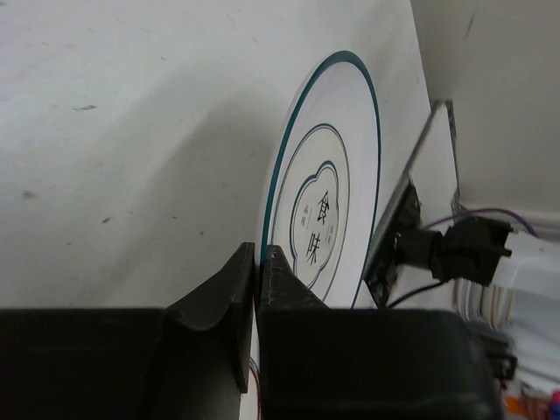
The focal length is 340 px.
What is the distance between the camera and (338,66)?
17.6 centimetres

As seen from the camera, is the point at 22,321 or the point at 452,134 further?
the point at 452,134

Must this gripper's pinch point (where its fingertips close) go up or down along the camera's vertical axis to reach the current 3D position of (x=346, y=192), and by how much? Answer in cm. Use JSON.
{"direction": "up", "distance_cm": 3.1}

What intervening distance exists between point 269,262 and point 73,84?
0.152m

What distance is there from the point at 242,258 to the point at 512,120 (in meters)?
0.693

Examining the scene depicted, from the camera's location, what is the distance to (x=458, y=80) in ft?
2.011

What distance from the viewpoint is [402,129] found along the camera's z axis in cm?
52.6

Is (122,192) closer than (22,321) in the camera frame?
No

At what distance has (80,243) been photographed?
0.642ft

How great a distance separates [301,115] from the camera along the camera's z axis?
6.44 inches

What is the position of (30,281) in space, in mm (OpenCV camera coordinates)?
(-128, 36, 179)

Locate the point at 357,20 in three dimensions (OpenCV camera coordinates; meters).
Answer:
(0.096, -0.221, 0.391)

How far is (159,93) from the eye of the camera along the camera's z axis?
0.724ft

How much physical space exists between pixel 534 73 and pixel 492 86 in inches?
2.35

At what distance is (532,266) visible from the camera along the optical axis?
0.405m

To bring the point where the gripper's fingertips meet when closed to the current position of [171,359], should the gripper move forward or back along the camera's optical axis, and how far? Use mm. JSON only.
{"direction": "back", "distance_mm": 107}

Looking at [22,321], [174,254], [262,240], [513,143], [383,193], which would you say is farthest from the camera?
[513,143]

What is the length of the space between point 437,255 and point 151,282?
392 mm

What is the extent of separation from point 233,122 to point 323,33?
0.156 m

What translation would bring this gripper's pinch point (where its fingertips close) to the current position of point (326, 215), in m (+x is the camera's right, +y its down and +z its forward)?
(0.038, -0.015, 0.063)

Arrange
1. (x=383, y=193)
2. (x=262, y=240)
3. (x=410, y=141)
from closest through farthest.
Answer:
(x=262, y=240) < (x=383, y=193) < (x=410, y=141)

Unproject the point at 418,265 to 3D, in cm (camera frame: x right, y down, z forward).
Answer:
(21.6, 7.7, 50.8)

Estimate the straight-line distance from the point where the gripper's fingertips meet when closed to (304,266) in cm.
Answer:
5.4

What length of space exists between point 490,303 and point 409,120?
0.567 meters

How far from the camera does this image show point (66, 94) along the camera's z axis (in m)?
0.181

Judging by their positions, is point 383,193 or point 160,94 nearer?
point 160,94

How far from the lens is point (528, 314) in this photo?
2.149 meters
